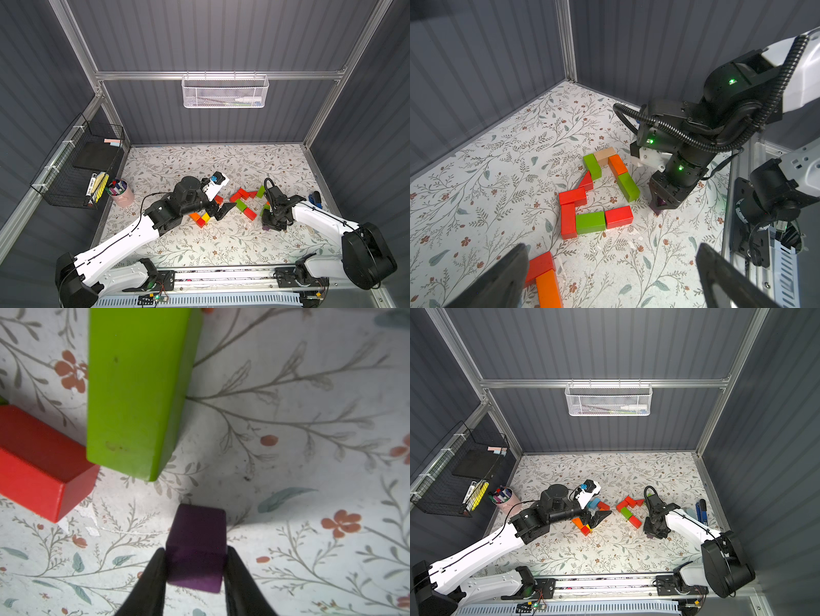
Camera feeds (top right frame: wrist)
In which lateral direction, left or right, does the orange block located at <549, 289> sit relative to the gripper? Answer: left
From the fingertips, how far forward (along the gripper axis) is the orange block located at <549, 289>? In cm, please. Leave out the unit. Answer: 9.5
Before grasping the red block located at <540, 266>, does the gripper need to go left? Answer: Yes
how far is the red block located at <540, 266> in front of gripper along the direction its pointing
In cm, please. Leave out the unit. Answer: 12.5
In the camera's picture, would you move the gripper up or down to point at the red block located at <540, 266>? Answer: down
